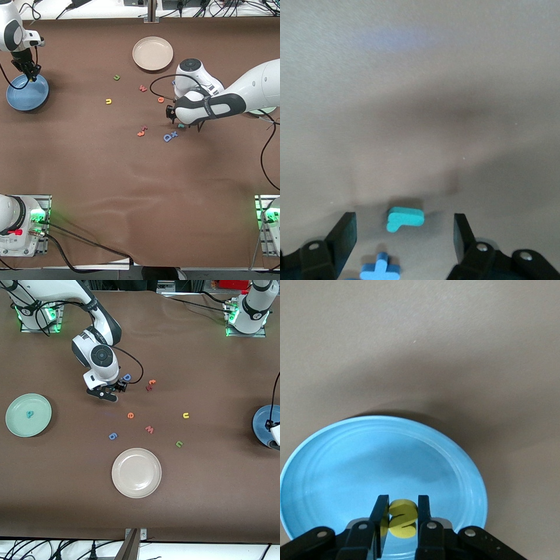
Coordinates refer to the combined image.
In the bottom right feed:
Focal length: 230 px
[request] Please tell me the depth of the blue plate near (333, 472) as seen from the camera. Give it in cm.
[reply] 22.0 centimeters.
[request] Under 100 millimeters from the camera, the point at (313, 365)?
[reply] nope
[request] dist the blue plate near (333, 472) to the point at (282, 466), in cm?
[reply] 5.6 centimeters
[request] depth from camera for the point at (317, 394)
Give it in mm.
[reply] Roughly 202 millimeters from the viewpoint.
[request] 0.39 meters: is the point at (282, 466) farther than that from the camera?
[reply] nope
